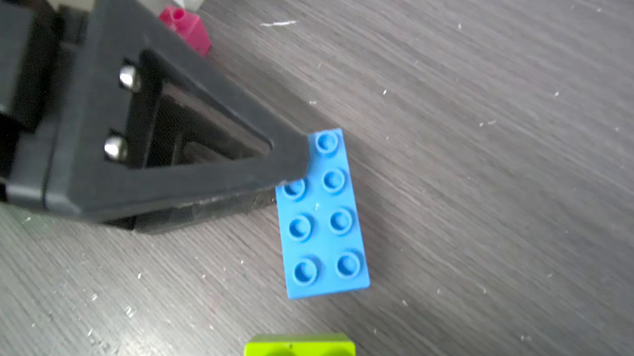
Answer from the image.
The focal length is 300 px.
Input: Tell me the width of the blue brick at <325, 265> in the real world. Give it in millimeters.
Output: 31 millimeters wide.
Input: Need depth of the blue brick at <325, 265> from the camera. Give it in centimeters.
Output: That's 11.3 centimeters.
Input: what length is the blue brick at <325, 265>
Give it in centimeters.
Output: Probably 5.0 centimeters.
